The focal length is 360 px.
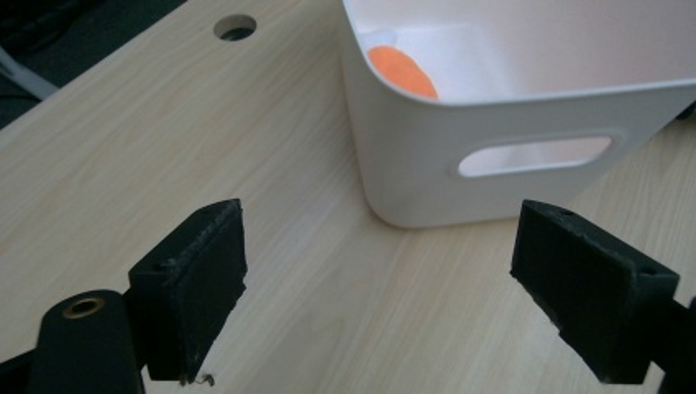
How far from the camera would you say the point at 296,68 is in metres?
0.369

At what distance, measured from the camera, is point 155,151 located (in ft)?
1.049

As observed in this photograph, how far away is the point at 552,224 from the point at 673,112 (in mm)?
166

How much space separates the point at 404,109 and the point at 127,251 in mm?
241

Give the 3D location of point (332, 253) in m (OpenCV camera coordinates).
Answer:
(-0.012, 0.043, 0.274)

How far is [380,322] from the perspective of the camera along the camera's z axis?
0.819ft

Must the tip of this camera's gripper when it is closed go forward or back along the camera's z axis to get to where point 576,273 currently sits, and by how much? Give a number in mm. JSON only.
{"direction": "back", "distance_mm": 37}

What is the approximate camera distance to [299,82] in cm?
35.9

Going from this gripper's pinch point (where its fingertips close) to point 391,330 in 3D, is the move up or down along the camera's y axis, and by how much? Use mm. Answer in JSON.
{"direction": "down", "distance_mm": 85}

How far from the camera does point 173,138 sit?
0.327 meters

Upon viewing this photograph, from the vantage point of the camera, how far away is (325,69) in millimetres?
368

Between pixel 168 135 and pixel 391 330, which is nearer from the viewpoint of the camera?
pixel 391 330

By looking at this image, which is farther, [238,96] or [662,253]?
[238,96]

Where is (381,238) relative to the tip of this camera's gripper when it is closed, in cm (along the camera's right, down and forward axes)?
(1.7, 2.5, 16.6)

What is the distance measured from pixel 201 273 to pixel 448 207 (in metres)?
0.201

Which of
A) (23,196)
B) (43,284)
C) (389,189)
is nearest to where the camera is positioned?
(389,189)

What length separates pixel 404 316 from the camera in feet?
0.825

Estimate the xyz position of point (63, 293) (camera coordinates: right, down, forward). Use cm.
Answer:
(-20.9, 7.0, 25.9)

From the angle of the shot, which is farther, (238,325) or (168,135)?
(168,135)

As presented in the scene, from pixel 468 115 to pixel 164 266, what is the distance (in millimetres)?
140

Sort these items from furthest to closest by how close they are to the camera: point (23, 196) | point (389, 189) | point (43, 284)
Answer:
point (23, 196) > point (43, 284) > point (389, 189)

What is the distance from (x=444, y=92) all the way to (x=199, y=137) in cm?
23.5

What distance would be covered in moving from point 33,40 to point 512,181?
5.850 feet

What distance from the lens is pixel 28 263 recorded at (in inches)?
10.65

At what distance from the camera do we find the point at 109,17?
4.732ft

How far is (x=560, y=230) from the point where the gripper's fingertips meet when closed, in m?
0.051

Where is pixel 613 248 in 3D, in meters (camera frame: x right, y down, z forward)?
(0.052, 0.010, 0.070)
